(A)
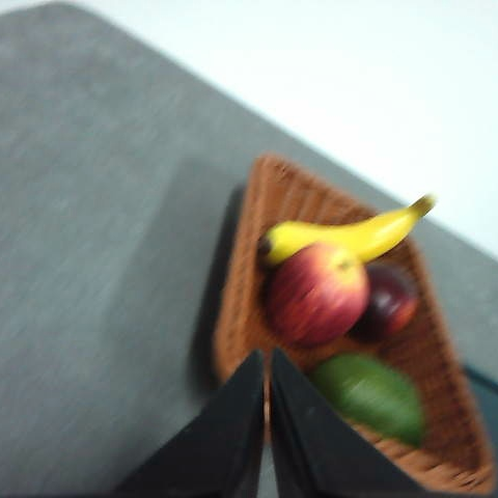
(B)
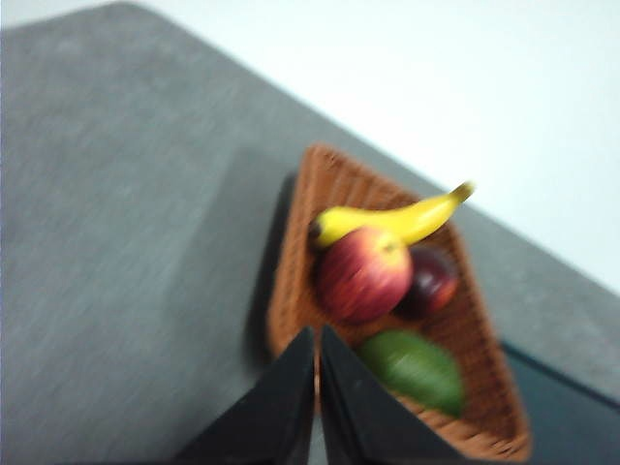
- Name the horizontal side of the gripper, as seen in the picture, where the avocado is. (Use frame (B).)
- right
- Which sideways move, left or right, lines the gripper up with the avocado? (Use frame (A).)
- right
